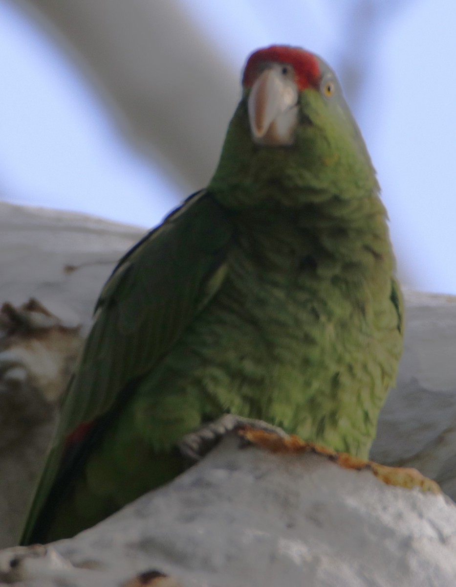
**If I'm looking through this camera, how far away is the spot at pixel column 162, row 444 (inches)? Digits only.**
19.5

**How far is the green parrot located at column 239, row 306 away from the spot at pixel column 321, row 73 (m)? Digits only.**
0.128

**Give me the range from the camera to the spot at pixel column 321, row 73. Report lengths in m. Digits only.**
0.551

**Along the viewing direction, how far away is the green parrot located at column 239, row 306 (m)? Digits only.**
0.511

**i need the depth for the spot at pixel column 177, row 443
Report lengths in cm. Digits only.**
49.2

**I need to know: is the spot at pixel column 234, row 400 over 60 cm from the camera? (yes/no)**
no

